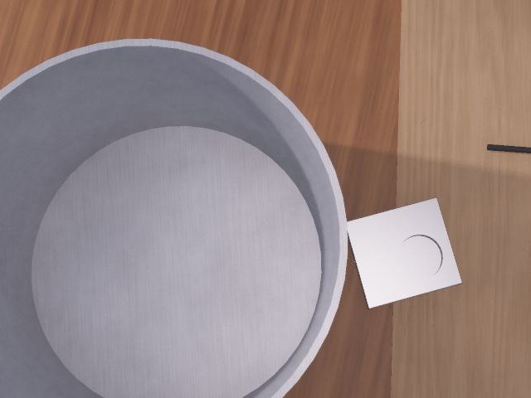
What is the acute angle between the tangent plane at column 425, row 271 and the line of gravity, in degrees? 90°
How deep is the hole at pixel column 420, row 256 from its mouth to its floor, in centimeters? 0.7 centimetres
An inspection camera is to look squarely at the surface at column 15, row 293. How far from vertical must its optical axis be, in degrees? 85°
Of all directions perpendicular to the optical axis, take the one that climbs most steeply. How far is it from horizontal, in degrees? 11°
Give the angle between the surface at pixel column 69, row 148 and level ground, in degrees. 85°
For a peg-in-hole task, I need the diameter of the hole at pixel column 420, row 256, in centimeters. 2.8 centimetres
